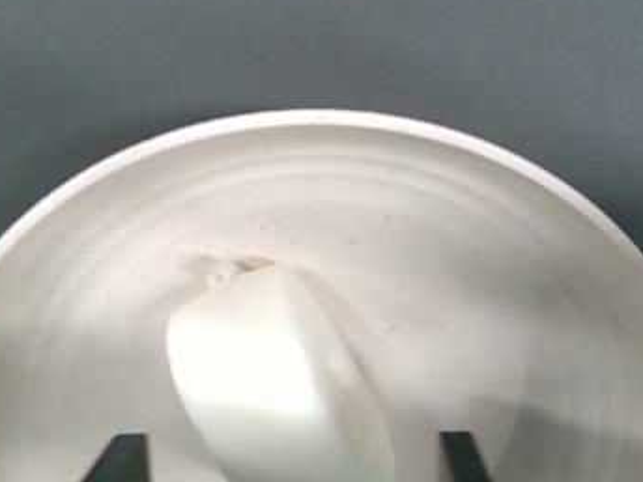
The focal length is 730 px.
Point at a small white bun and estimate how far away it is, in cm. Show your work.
Position in the image: (279, 398)
Endpoints: (202, 440), (352, 359)
Apparent size = √((352 − 202)² + (440 − 359)²) = 170 px
True size ≈ 4.1 cm
Distance = focal length × true size / apparent size = 730 × 4.1 / 170 = 17.6 cm
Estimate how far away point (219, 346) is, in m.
0.167
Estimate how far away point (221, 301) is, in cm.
17.4
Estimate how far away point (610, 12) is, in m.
0.174
